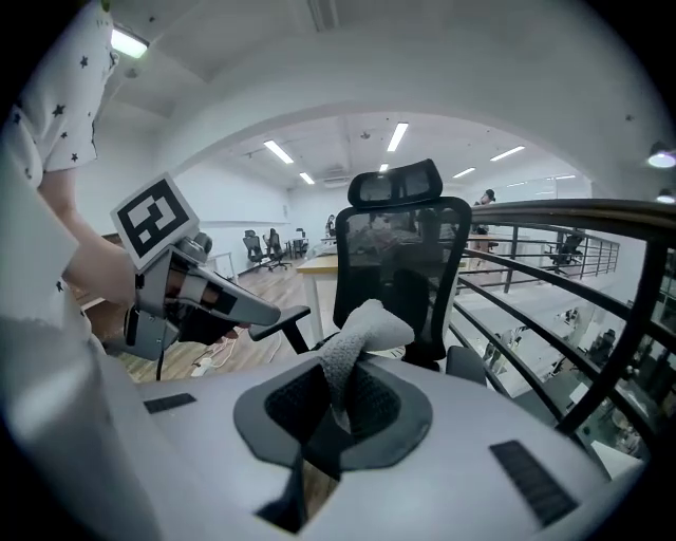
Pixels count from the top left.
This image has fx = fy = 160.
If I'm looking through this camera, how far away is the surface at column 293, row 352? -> roughly 1.20 m
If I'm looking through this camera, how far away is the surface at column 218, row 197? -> roughly 2.85 m
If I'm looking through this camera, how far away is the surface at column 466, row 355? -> roughly 0.29 m
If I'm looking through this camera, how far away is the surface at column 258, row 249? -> roughly 4.01 m
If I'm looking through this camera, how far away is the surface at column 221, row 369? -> roughly 0.98 m
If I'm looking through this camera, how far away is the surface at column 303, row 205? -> roughly 5.54 m
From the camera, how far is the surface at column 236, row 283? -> roughly 3.13 m
